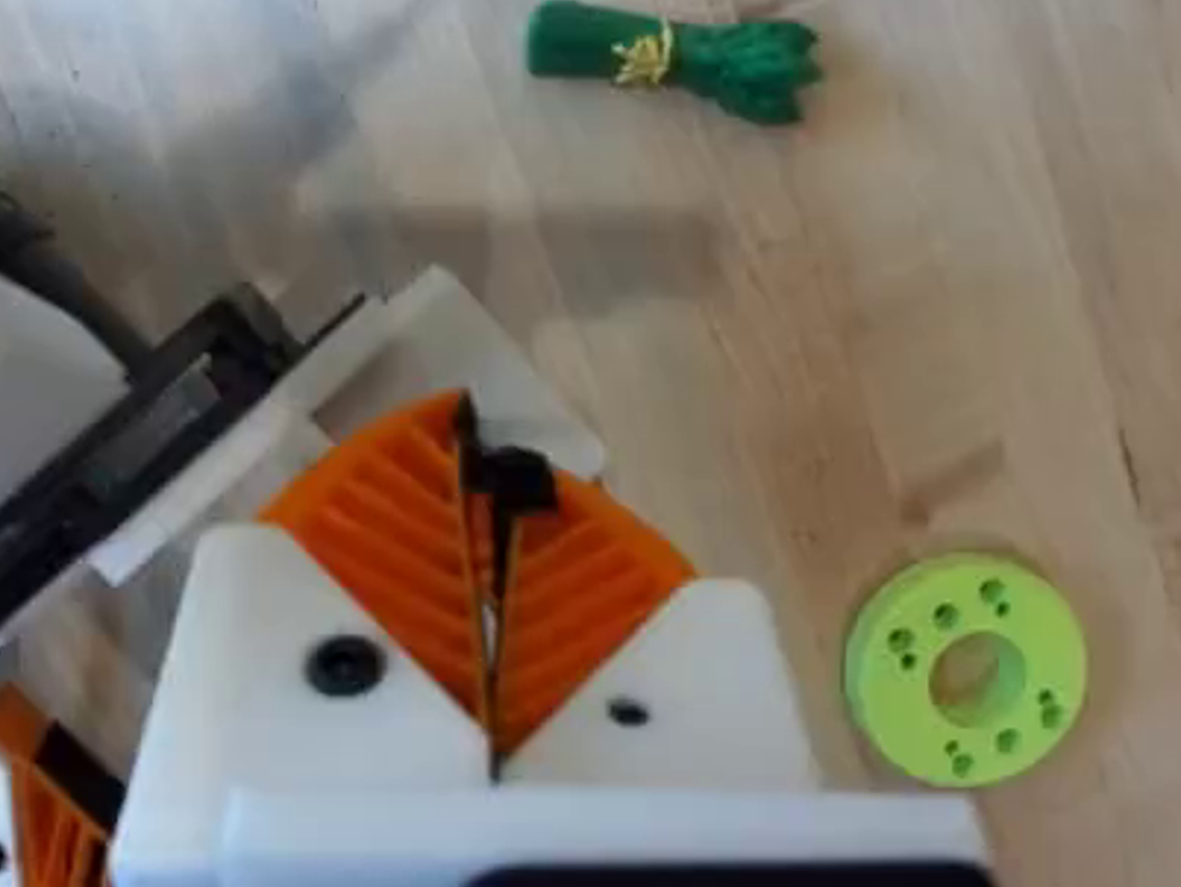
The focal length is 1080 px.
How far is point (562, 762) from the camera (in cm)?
13.4
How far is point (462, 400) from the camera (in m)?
0.185
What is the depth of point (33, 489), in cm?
19.1
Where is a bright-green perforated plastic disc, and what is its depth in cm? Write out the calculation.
Position in the image: (965, 738)
Endpoints: (882, 753), (1051, 585)
Span in the image = √((1051 − 882)² + (753 − 585)²) = 238 px
True span ≈ 8.8 cm
Depth = focal length × true span ÷ span in the image = 1080 × 8.8 ÷ 238 = 39.9 cm
